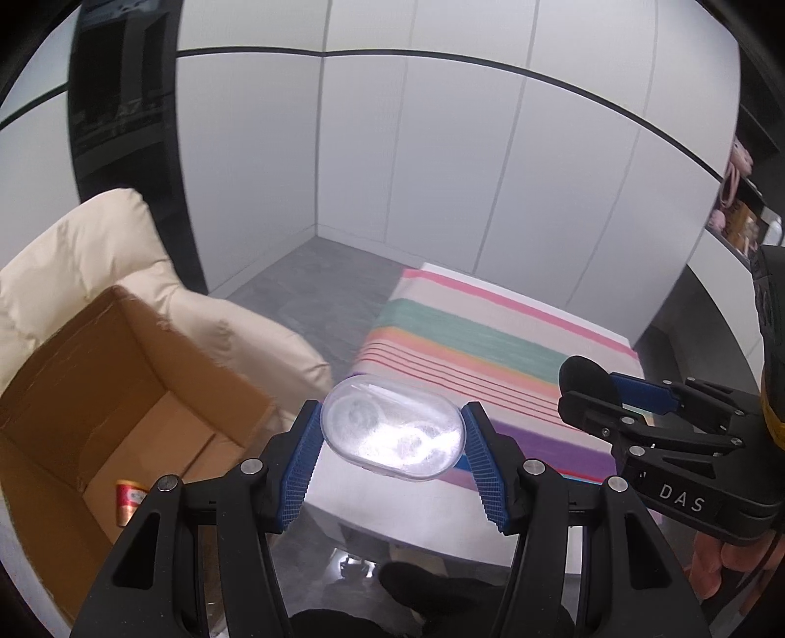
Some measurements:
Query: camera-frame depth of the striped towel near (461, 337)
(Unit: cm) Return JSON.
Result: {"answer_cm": 50}
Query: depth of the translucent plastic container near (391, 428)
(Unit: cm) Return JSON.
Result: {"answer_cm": 11}
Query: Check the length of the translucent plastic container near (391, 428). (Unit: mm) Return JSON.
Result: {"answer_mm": 56}
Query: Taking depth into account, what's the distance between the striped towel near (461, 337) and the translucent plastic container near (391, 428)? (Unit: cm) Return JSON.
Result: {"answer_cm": 41}
